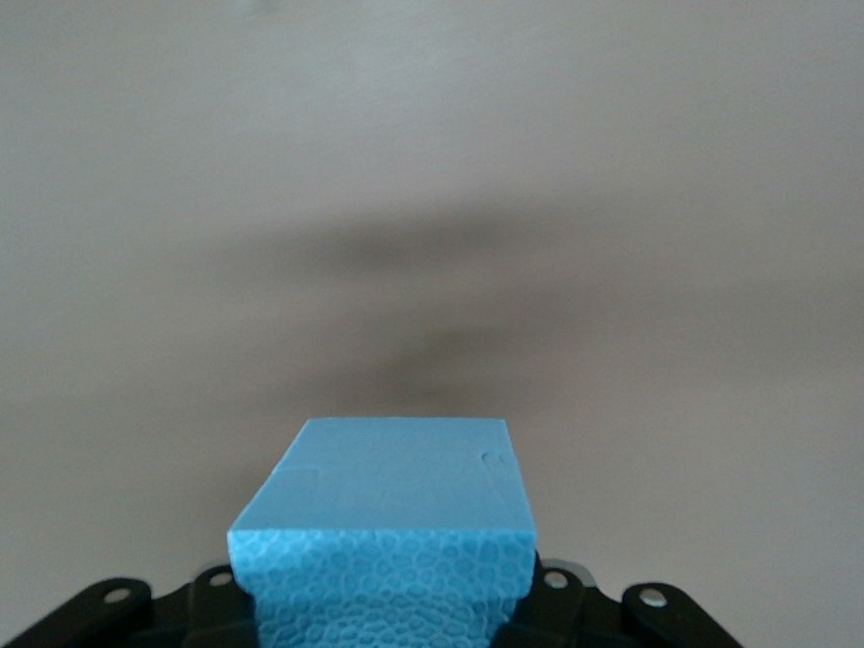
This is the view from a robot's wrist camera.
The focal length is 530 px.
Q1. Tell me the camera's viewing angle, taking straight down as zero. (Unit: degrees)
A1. 20

